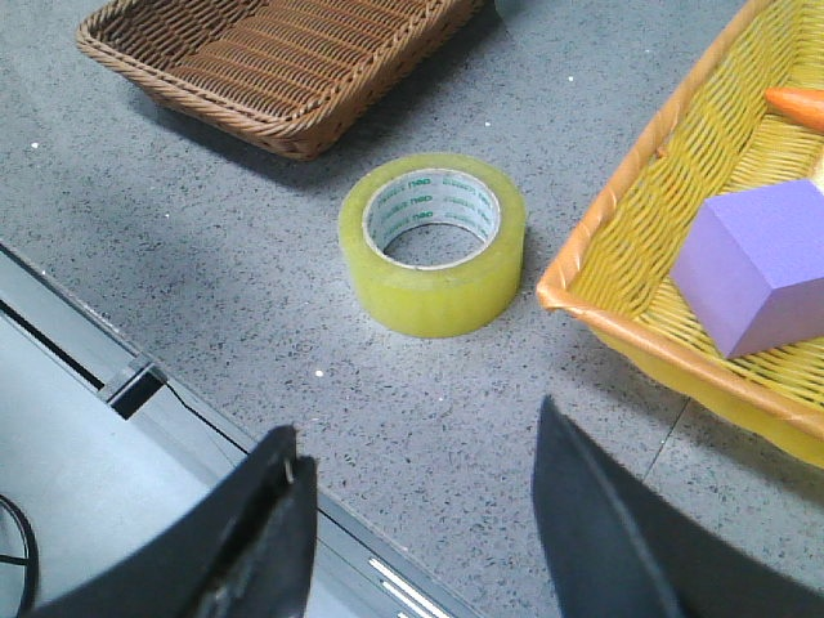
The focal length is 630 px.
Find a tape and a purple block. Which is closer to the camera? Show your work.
Tape: pixel (413, 192), depth ~ 40.8 cm
Purple block: pixel (748, 271), depth ~ 29.7 cm
Comparison: 29.7 < 40.8
Closer: purple block
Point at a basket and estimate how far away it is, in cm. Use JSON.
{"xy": [713, 140], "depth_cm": 41.2}
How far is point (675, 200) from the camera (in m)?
0.378
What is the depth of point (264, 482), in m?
0.087
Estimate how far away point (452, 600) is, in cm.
29.6
